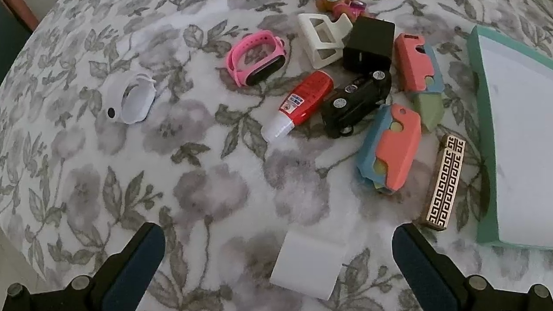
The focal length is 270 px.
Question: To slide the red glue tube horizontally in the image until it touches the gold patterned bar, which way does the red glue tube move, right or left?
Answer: right

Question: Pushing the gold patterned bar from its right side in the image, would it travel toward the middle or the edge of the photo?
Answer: the middle

